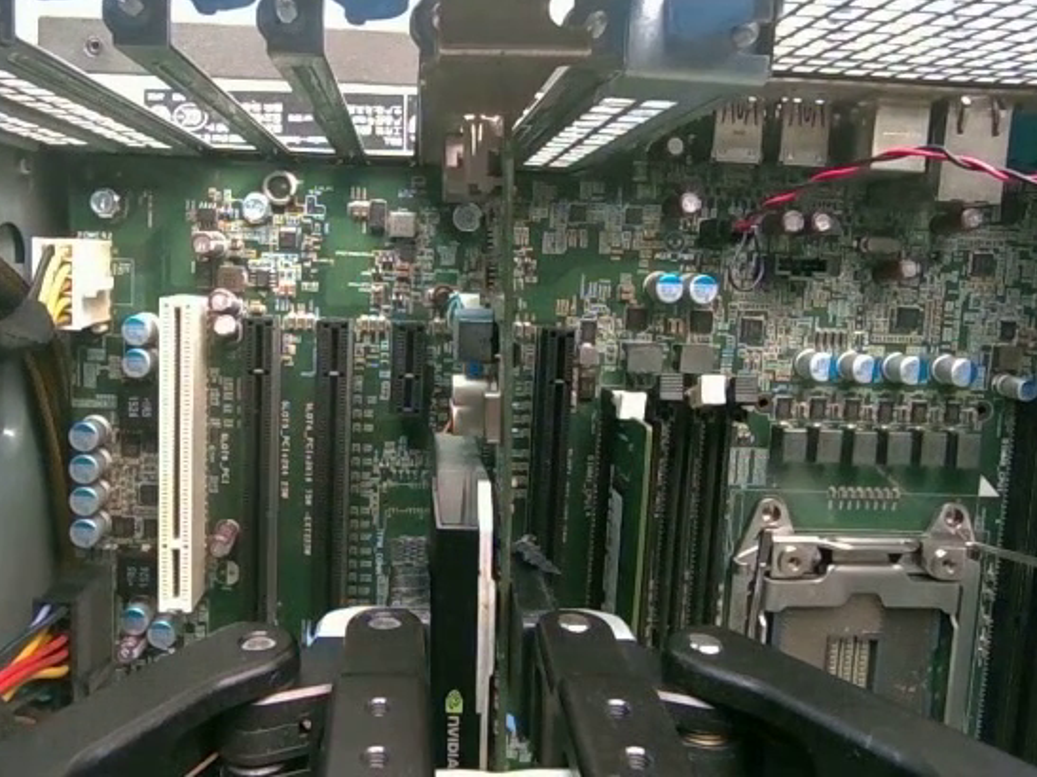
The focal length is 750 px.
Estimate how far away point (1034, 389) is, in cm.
21.2
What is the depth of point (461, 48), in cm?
9.8
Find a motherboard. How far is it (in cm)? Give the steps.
Pixel: (759, 440)
Opposite edges: (75, 384), (1009, 455)
Size in pixels = √((1009 − 75)² + (455 − 384)²) = 937 px
True size ≈ 27.3 cm
Distance from the camera = focal length × true size / size in pixels = 750 × 27.3 / 937 = 21.9 cm
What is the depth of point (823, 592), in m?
0.22
